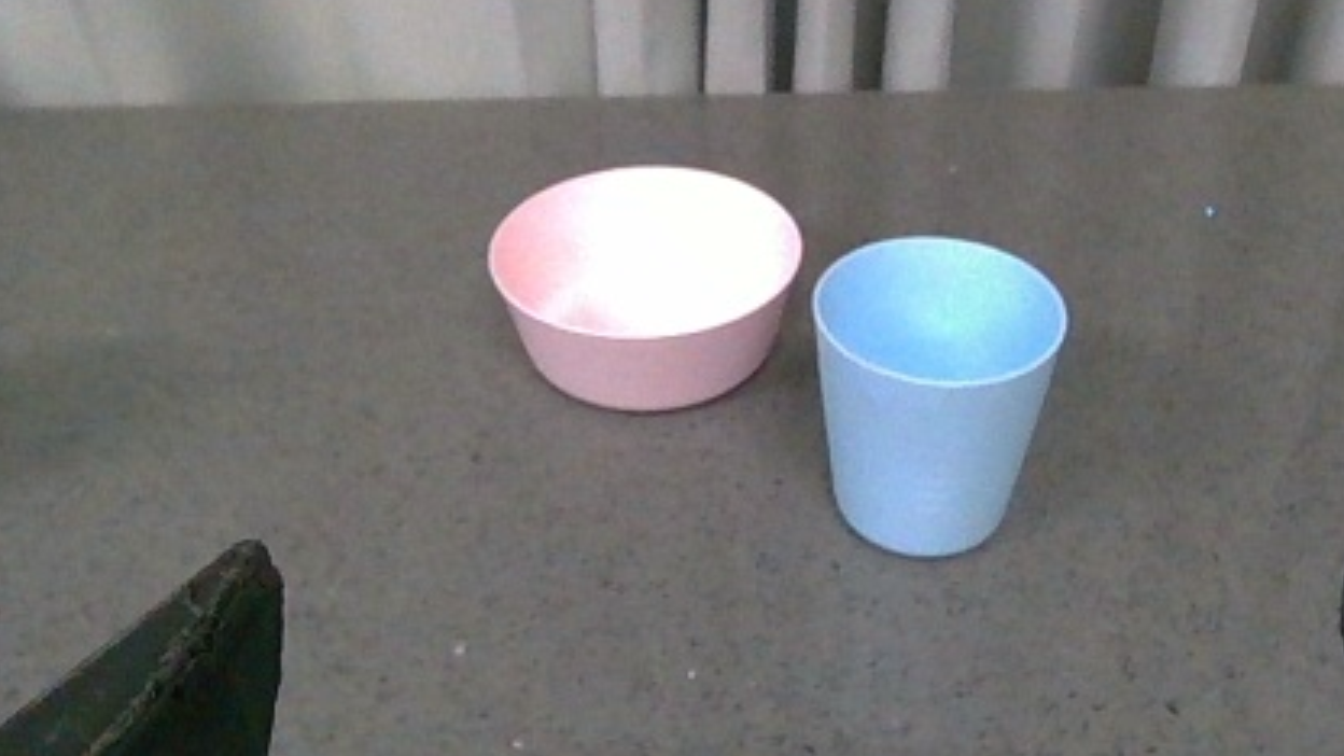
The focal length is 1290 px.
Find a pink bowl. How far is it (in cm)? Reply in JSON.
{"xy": [641, 276], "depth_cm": 55.4}
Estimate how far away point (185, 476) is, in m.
0.466
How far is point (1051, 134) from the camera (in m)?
0.696
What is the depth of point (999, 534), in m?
0.435
